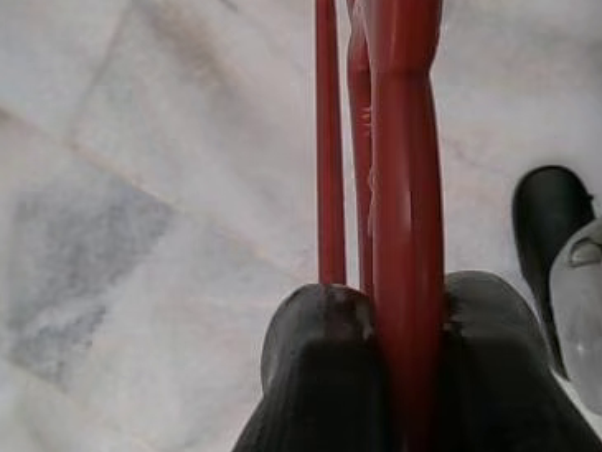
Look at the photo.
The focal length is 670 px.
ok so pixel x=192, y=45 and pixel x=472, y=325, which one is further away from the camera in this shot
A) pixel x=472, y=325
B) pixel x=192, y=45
B)
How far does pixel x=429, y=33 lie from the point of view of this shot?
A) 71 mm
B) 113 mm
A)
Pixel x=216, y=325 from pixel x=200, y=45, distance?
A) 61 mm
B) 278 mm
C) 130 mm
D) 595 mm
B)
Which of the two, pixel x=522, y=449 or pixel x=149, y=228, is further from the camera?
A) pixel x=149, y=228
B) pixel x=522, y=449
A)
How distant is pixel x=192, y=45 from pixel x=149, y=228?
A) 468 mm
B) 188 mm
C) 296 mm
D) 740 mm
B)
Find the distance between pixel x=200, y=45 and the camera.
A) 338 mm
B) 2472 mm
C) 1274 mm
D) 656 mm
D)
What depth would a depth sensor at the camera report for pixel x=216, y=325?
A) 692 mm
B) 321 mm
A)
